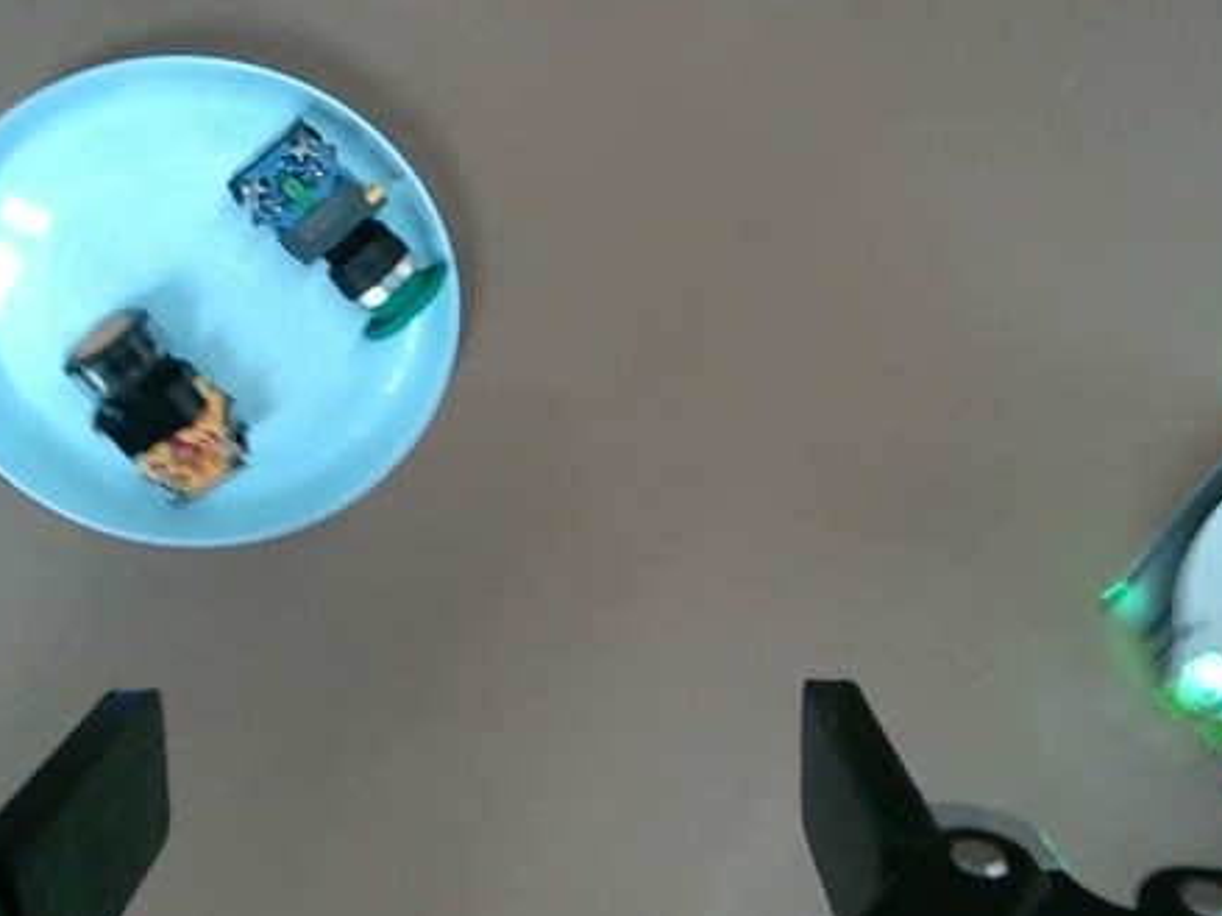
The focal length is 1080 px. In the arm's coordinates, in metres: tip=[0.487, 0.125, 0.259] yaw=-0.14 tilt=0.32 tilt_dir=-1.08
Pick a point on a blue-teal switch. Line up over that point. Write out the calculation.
Blue-teal switch: pixel (327, 215)
Spot straight below the gripper: (396, 252)
Error right in the picture ≈ -0.022 m
Error up in the picture ≈ 0.016 m
Picture right, in the arm's axes = (cos(yaw), sin(yaw)) = (cos(-0.14), sin(-0.14)) = (0.990, -0.140)
Picture up, in the arm's axes = (-sin(yaw), cos(yaw)) = (0.140, 0.990)
Move = error right * picture right + error up * picture up = -0.022 * (0.990, -0.140) + 0.016 * (0.140, 0.990) = (-0.020, 0.019) m
Goal = tip + move = (0.487, 0.125) + (-0.020, 0.019) = (0.467, 0.144) m
Distance to move = sqrt((-0.020)^2 + 0.019^2) = 0.028 m
Already lined up (within 0.02 m)? 0.028 >= 0.02, so no
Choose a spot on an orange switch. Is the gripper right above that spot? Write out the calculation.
Orange switch: pixel (160, 410)
Spot straight below the gripper: (396, 252)
Error right in the picture ≈ -0.087 m
Error up in the picture ≈ -0.050 m
Picture right, in the arm's axes = (cos(yaw), sin(yaw)) = (cos(-0.14), sin(-0.14)) = (0.990, -0.140)
Picture up, in the arm's axes = (-sin(yaw), cos(yaw)) = (0.140, 0.990)
Move = error right * picture right + error up * picture up = -0.087 * (0.990, -0.140) + (-0.050) * (0.140, 0.990) = (-0.093, -0.037) m
Goal = tip + move = (0.487, 0.125) + (-0.093, -0.037) = (0.394, 0.088) m
Distance to move = sqrt((-0.093)^2 + (-0.037)^2) = 0.100 m
Lined up (within 0.02 m)? 0.100 >= 0.02, so no
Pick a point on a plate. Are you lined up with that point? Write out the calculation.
Plate: pixel (4, 218)
Spot straight below the gripper: (396, 252)
Error right in the picture ≈ -0.135 m
Error up in the picture ≈ 0.016 m
Picture right, in the arm's axes = (cos(yaw), sin(yaw)) = (cos(-0.14), sin(-0.14)) = (0.990, -0.140)
Picture up, in the arm's axes = (-sin(yaw), cos(yaw)) = (0.140, 0.990)
Move = error right * picture right + error up * picture up = -0.135 * (0.990, -0.140) + 0.016 * (0.140, 0.990) = (-0.131, 0.035) m
Goal = tip + move = (0.487, 0.125) + (-0.131, 0.035) = (0.356, 0.160) m
Distance to move = sqrt((-0.131)^2 + 0.035^2) = 0.136 m
Lined up (within 0.02 m)? 0.136 >= 0.02, so no
